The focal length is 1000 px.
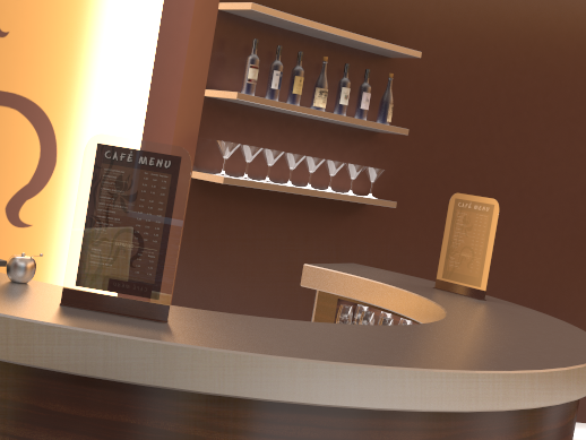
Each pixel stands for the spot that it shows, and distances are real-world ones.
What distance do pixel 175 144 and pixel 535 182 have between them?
8.47ft

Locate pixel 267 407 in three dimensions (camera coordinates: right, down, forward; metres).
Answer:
(-0.06, 0.42, 2.23)

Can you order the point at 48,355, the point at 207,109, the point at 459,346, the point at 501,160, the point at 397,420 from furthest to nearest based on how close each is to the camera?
the point at 501,160 → the point at 207,109 → the point at 459,346 → the point at 397,420 → the point at 48,355

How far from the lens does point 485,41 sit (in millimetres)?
6272

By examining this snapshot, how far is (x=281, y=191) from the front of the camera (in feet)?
17.1

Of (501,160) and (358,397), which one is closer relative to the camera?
(358,397)

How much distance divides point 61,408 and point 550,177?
16.4 ft

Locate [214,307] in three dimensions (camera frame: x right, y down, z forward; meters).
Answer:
(-0.42, 0.46, 5.36)

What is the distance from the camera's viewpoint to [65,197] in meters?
5.46

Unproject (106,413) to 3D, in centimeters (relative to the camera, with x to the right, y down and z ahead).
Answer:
(-40, 42, 218)

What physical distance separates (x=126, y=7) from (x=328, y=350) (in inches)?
146

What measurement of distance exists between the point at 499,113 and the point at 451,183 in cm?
57

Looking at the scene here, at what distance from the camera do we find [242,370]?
2155 mm

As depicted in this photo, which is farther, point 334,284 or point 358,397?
point 334,284

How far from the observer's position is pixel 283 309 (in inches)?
224

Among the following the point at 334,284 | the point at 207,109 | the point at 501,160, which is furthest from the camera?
the point at 501,160

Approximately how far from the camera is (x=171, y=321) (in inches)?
93.8

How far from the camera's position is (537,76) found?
6.49 metres

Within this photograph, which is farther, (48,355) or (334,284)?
(334,284)

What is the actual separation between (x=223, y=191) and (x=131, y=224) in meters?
2.92

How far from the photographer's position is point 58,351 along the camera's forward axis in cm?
212

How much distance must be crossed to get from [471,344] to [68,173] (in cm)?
321

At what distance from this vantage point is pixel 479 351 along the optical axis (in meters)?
2.71
